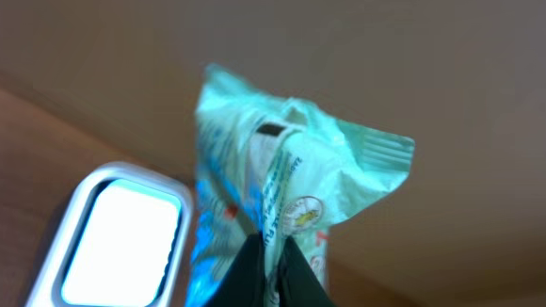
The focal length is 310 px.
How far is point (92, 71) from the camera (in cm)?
26.9
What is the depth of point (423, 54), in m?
0.244
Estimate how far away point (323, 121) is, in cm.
10.8
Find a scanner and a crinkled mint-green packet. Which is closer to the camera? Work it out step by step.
Scanner: at (114, 241), depth: about 21.4 cm
Crinkled mint-green packet: at (283, 165), depth: about 8.9 cm
Compare the depths: 8.9 < 21.4
Closer to the camera: crinkled mint-green packet
